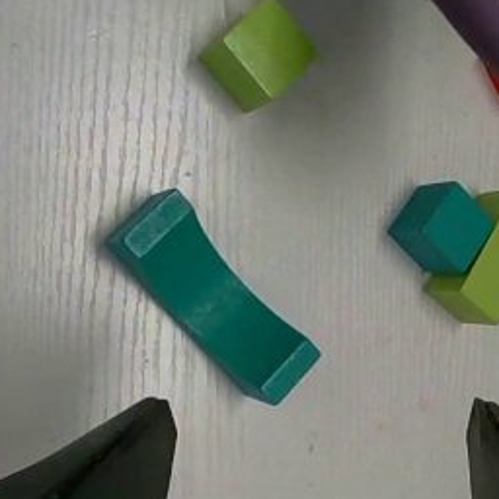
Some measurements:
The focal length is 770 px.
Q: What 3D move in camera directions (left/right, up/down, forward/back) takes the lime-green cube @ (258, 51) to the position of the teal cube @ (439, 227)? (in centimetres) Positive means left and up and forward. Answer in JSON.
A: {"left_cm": -6.3, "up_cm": -5.1, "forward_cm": 4.0}
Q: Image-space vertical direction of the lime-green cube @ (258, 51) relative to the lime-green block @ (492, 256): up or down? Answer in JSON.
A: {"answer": "up"}
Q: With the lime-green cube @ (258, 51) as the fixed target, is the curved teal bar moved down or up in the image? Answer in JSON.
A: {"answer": "up"}
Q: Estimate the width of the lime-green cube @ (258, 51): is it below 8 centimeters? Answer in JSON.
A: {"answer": true}
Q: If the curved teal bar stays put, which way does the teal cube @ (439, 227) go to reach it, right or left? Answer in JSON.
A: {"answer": "left"}
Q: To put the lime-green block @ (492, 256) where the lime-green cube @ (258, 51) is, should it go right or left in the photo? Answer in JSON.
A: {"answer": "left"}
